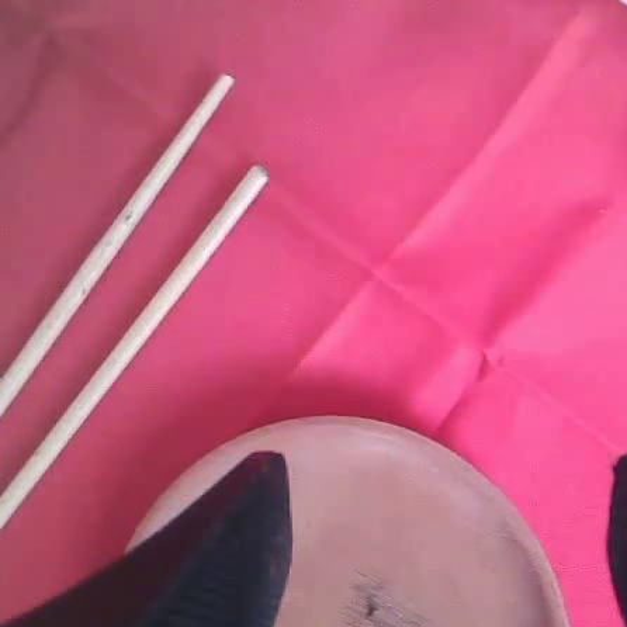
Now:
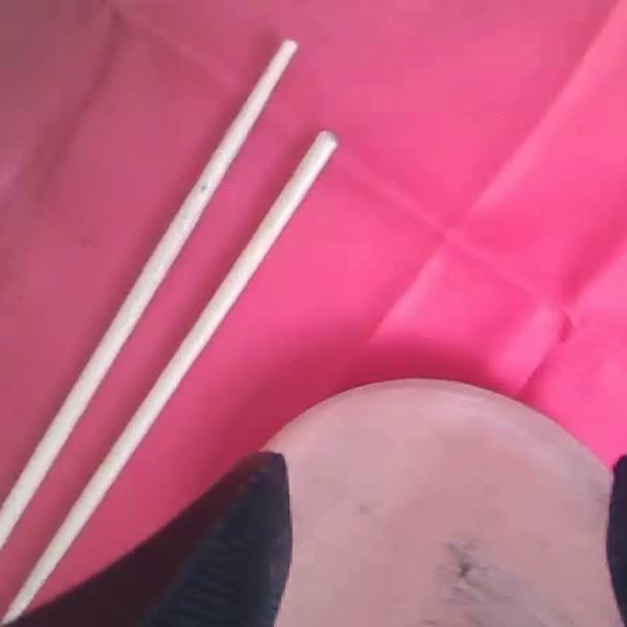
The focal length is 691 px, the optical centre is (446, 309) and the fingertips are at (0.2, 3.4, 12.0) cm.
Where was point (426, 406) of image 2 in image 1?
[342, 443]
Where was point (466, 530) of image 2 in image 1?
[374, 568]
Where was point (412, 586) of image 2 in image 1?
out of view
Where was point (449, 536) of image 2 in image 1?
[357, 574]
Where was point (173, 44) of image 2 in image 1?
[108, 73]
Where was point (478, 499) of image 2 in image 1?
[389, 537]
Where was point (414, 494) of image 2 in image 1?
[324, 531]
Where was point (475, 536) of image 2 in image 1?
[384, 574]
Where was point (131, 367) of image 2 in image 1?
[40, 393]
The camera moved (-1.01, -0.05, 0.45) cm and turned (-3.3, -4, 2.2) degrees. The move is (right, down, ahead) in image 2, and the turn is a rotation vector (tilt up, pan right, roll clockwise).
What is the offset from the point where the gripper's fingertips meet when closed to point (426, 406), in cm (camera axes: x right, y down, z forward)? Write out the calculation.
In image 1: (342, 443)
Lens distortion: small
With the camera's turn undone = (342, 443) rotated by (3.3, 4, -2.2) degrees = (396, 404)
Disparity in x = 396 - 426 = -30 px
Pixels from centre = 396 - 446 = -50 px
Depth = (focal length * move right - pixels from centre * move ahead) / disparity = (691 * (-1.01) - (-50) * 0.45) / (-30) = (-697.91 - (-22.5)) / (-30) = -675.41 / (-30) = 22.5 cm
Right of the camera = (x - centre x) * depth / focal length = (426 - 446) * 22.5 / 691 = -0.7 cm
Down from the camera = (y - centre y) * depth / focal length = (406 - 309) * 22.5 / 691 = 3.2 cm
Offset = (right, down, depth) - fingertips = (-0.7, 3.2, 22.5) - (0.2, 3.4, 12.0) = (-0.9, -0.2, 10.5) cm
Is that point where the fingertips would close? no
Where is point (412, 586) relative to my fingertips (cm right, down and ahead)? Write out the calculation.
In image 1: out of view, so can't triangulate
Estimated depth ~ 22.9 cm
Right of the camera = (x - centre x) * depth / focal length = (412 - 446) * 22.9 / 691 = -1.1 cm
Down from the camera = (y - centre y) * depth / focal length = (586 - 309) * 22.9 / 691 = 9.2 cm
Offset = (right, down, depth) - fingertips = (-1.1, 9.2, 22.9) - (0.2, 3.4, 12.0) = (-1.3, 5.8, 10.9) cm
Is that point where the fingertips would close? no
